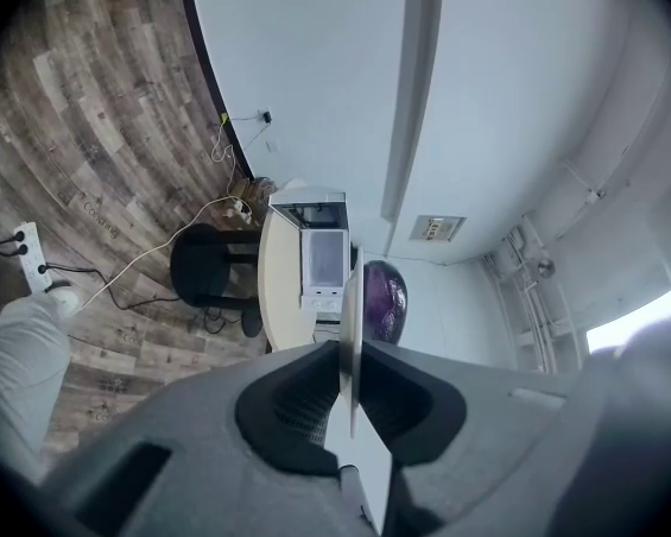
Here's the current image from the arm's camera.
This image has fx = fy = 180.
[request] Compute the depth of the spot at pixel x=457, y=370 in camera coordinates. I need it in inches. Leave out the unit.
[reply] 2.4
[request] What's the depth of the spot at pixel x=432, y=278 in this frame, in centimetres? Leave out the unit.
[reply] 231.7
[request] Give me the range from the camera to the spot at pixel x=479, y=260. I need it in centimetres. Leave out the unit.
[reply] 232.8
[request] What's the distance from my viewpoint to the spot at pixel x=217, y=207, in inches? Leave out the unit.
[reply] 47.0
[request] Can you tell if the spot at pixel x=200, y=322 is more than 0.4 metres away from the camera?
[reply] Yep
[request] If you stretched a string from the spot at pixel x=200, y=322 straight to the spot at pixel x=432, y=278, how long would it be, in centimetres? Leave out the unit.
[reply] 262.8
